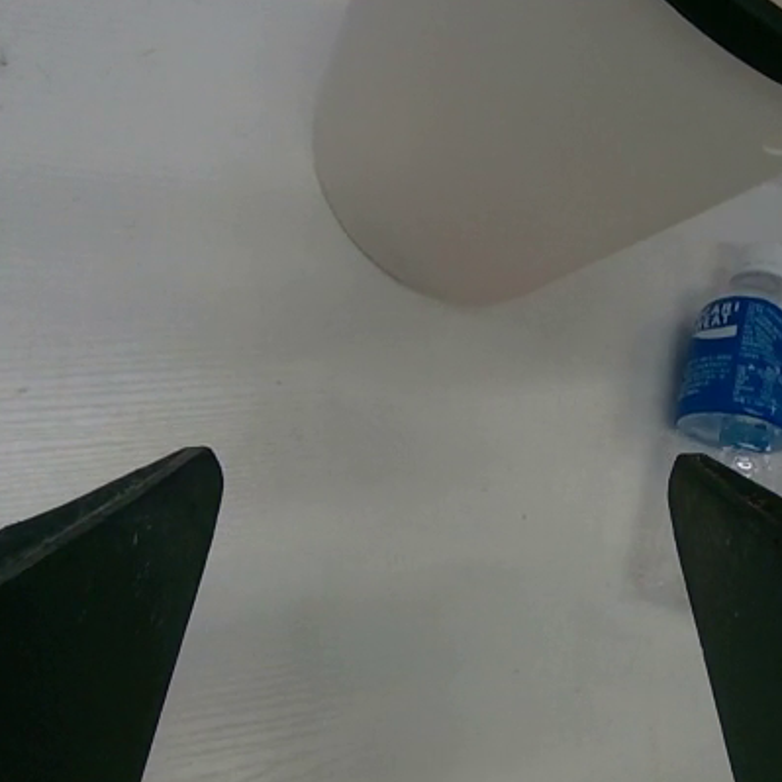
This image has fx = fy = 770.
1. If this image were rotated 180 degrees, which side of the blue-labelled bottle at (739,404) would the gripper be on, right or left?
right
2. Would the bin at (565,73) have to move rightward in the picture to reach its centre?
no
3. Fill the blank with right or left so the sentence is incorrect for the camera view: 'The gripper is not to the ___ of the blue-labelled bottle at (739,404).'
left
